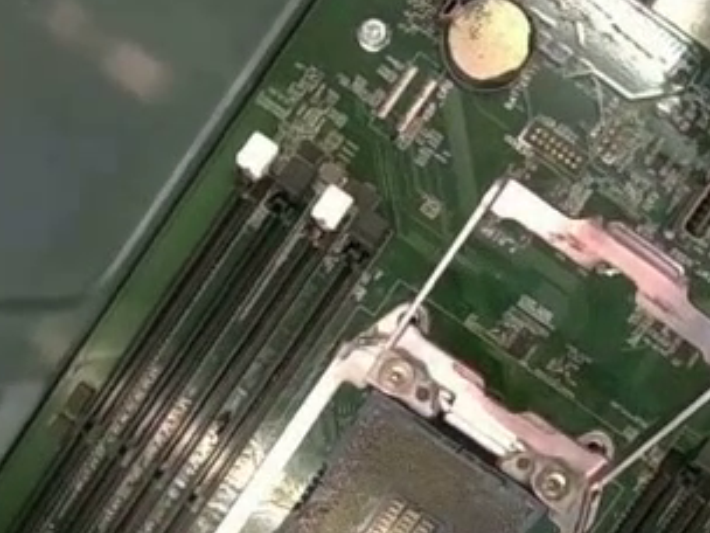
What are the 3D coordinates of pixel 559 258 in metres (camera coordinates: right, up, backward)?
(0.051, 0.002, -0.227)

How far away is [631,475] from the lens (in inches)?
8.81

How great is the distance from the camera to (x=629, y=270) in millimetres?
224

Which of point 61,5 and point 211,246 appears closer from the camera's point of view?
point 61,5

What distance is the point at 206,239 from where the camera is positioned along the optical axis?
0.228 metres

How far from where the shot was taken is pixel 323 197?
213 mm

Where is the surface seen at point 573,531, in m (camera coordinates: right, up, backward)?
(0.055, -0.066, -0.223)

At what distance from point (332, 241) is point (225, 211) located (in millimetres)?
27

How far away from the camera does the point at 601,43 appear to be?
0.226 m

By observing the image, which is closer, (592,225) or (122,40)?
(122,40)

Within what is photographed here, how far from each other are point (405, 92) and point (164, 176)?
2.40 inches

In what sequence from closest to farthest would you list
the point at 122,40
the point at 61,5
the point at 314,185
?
the point at 61,5 < the point at 122,40 < the point at 314,185

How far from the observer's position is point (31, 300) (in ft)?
0.647

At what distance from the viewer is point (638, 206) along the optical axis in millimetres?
225

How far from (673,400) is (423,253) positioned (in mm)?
73

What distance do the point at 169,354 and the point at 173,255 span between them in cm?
2.4

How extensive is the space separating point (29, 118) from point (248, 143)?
0.229ft

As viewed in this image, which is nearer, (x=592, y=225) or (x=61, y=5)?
(x=61, y=5)

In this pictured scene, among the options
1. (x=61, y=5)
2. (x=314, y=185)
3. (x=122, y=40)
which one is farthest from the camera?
(x=314, y=185)

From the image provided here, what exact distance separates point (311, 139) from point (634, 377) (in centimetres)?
9.9

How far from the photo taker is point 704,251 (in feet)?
0.733

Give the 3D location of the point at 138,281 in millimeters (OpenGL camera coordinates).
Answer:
(-53, -4, -235)

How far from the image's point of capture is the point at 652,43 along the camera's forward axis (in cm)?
22.5
